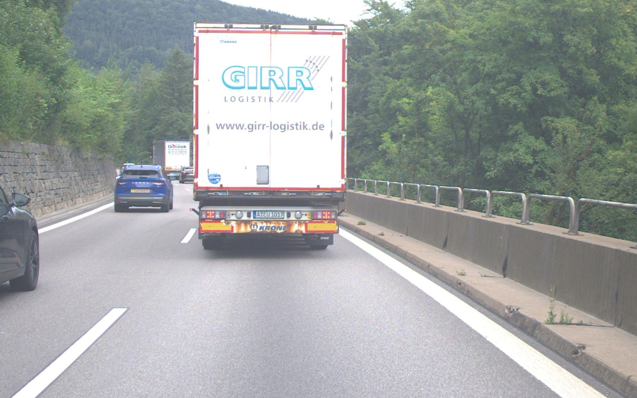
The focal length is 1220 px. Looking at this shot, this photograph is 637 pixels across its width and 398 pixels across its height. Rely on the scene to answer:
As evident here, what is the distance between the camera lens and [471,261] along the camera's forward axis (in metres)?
19.3

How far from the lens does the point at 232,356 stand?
32.7 ft

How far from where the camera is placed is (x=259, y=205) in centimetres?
2327

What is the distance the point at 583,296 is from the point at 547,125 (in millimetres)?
30988

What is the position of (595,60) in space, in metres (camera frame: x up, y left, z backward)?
(4.29, -8.64, -37.98)

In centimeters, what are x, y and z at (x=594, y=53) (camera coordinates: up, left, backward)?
(478, -915, -4034)

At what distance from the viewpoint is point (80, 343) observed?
10719 mm

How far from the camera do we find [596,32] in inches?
1473

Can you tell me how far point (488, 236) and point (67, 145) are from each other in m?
28.1

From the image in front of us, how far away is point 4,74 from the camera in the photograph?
97.6 ft

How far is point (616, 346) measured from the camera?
32.6ft

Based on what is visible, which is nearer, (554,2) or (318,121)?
(318,121)

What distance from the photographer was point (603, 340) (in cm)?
1033

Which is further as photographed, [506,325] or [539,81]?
[539,81]

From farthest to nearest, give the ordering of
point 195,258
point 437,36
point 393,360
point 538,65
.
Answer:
point 437,36
point 538,65
point 195,258
point 393,360

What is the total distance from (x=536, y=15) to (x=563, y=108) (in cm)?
511

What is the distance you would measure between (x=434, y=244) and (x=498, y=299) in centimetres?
980

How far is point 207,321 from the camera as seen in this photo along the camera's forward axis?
1253 centimetres

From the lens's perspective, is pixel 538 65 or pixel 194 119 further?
pixel 538 65

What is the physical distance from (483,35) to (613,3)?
468cm

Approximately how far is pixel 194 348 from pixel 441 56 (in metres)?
35.1

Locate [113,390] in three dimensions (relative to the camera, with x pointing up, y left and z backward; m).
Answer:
(-1.32, 1.42, -8.44)

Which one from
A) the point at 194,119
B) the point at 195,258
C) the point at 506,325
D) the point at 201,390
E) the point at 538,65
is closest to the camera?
the point at 201,390
